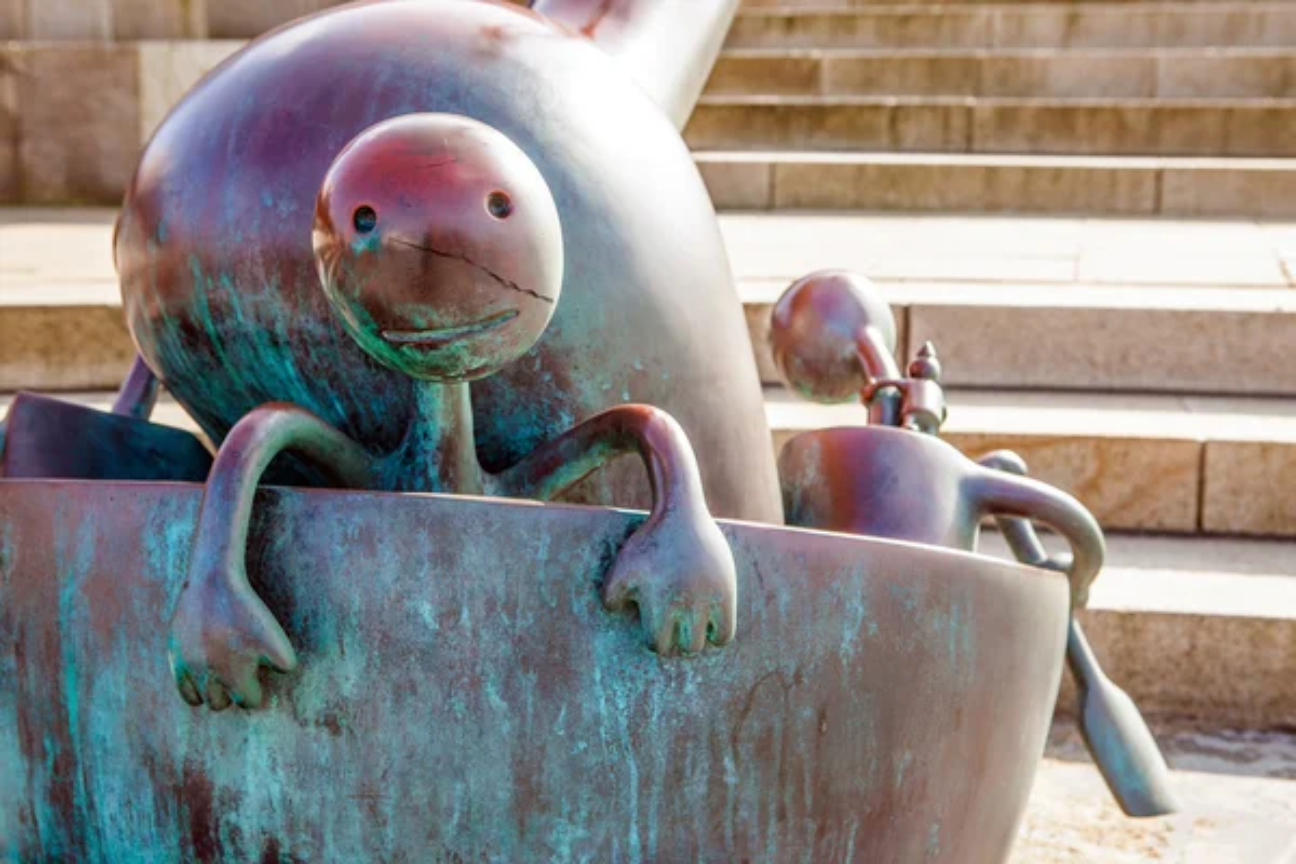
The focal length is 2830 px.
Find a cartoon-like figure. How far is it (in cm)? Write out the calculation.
Position in the image: (443, 327)
Opposite edges: (258, 703), (487, 128)
Apparent size = √((487 - 258)² + (703 - 128)²) = 619 px
Actual size ≈ 72.0 cm
Depth = focal length · actual size / apparent size = 2830 · 72.0 / 619 = 329.2 cm
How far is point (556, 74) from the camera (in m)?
3.873
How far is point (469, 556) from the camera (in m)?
3.315
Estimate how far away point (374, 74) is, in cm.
378.3
